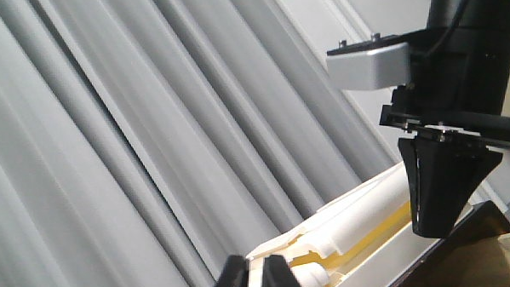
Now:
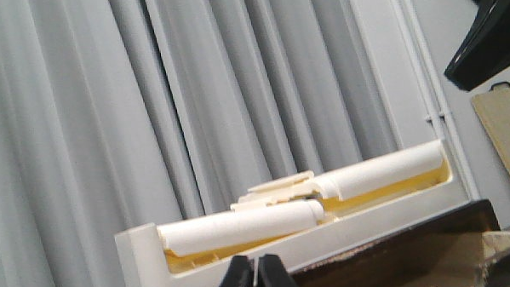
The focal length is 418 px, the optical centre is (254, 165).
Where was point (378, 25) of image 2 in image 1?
[327, 38]
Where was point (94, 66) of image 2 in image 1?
[62, 167]
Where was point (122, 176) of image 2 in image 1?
[120, 268]
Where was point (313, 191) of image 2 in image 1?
[310, 251]
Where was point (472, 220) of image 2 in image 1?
[481, 228]
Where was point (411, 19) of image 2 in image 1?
[357, 22]
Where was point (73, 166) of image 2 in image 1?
[68, 276]
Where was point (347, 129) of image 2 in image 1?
[330, 147]
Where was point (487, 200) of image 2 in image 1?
[490, 202]
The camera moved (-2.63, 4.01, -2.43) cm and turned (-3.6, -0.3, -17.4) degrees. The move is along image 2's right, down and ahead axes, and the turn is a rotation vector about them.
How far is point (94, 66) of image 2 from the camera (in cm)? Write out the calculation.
In image 1: (62, 167)
Lens distortion: small
With the camera's turn undone = (62, 167) rotated by (3.6, 0.3, 17.4) degrees = (76, 84)
Parallax in x = 76 - 94 = -18 px
Pixels from centre = 76 - 254 = -178 px
Depth = (focal length * move right - pixels from centre * move ahead) / parallax = (418 * (-2.63) - (-178) * (-2.43)) / (-18) = (-1099.34 - 432.54) / (-18) = -1531.88 / (-18) = 85.1 cm
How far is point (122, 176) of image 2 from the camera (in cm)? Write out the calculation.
In image 1: (120, 268)
Lens distortion: small
With the camera's turn undone = (120, 268) rotated by (3.6, 0.3, 17.4) degrees = (103, 197)
Parallax in y = 197 - 176 = 21 px
Pixels from centre = 197 - 165 = 32 px
Depth = (focal length * move down - pixels from centre * move ahead) / parallax = (418 * 4.01 - 32 * (-2.43)) / 21 = (1676.18 - (-77.76)) / 21 = 1753.94 / 21 = 83.5 cm
